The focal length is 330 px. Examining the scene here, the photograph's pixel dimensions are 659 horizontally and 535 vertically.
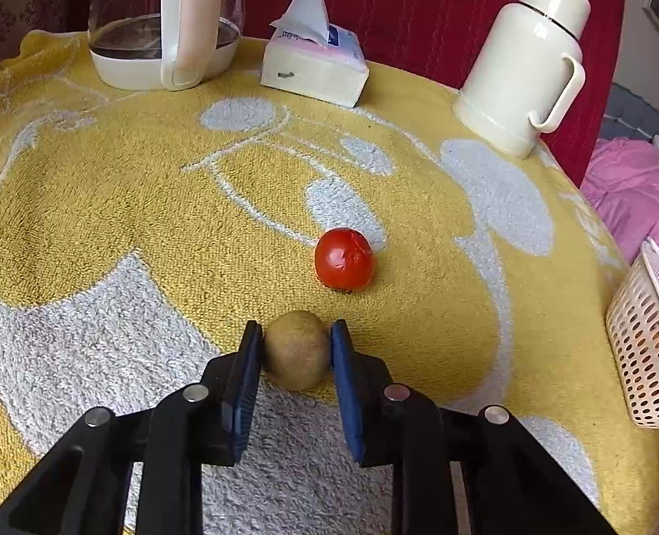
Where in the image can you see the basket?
[649,354]

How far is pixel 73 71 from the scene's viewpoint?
205 mm

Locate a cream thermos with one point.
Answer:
[522,63]

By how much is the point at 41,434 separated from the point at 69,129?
0.19 metres

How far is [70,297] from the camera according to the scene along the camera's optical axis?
11.0 centimetres

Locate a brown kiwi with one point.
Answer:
(297, 354)

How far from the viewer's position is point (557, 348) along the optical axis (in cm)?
18.0

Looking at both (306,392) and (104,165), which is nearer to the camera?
(306,392)

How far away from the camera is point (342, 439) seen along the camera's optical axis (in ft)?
0.38

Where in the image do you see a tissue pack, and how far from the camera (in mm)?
(312, 52), 240 mm

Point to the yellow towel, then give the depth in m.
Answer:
(84, 225), 0.129 m

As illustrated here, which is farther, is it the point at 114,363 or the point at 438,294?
the point at 438,294

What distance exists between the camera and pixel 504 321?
0.18 meters

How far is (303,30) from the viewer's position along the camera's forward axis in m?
0.25

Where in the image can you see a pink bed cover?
(643, 192)

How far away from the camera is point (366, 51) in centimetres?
69.0

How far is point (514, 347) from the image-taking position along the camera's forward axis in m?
0.17

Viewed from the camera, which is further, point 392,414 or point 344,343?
point 344,343

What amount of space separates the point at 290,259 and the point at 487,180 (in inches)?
8.43

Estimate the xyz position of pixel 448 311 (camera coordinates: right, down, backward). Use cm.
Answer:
(6.5, 2.4, -17.0)

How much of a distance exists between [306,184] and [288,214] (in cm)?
2.7

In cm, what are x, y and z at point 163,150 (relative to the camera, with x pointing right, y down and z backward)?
(-10.0, -7.1, -17.4)

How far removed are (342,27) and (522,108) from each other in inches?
21.52
